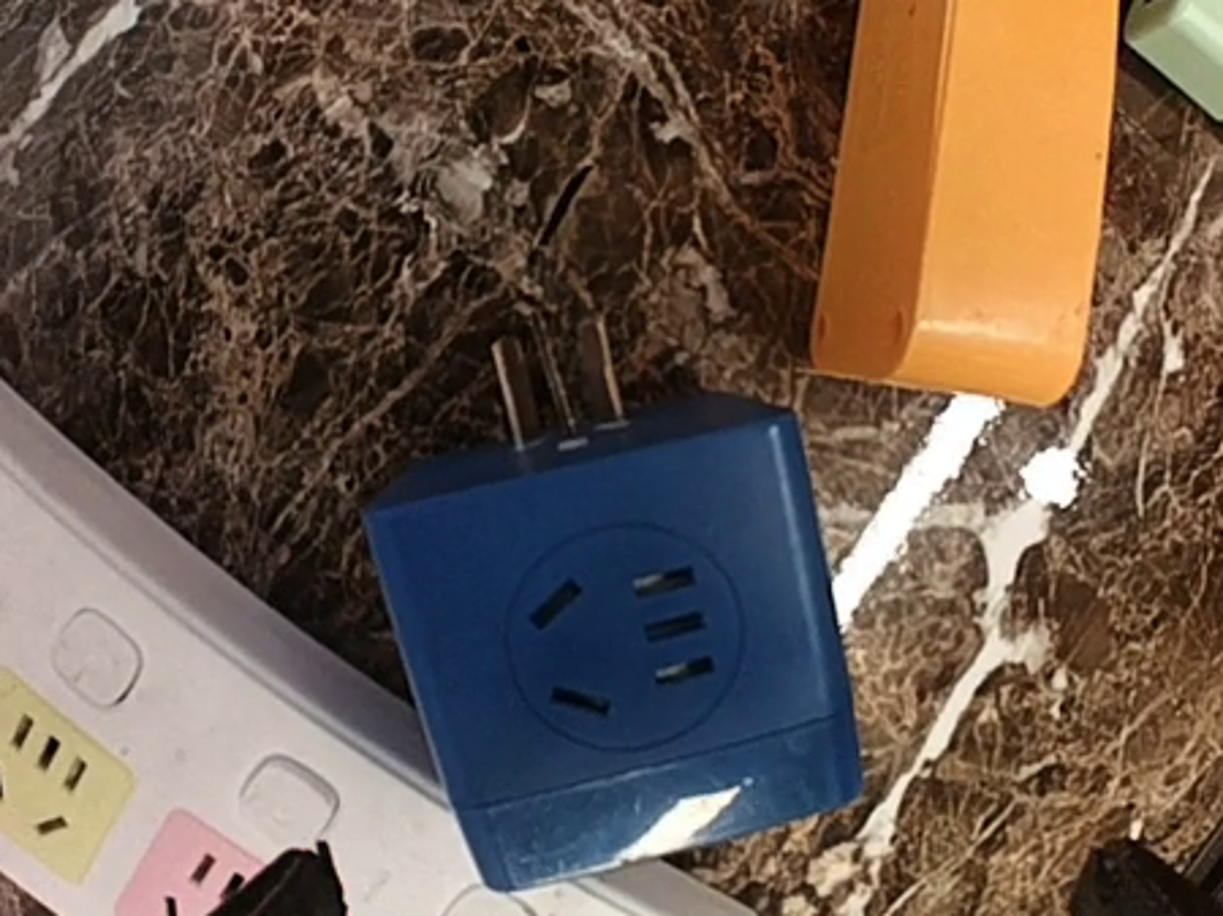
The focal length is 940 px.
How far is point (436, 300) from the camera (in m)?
0.168
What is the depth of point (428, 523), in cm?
11.3
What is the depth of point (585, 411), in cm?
17.5
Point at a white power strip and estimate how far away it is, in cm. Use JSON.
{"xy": [169, 699], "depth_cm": 13.6}
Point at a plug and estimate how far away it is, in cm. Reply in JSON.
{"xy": [604, 583], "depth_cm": 11.7}
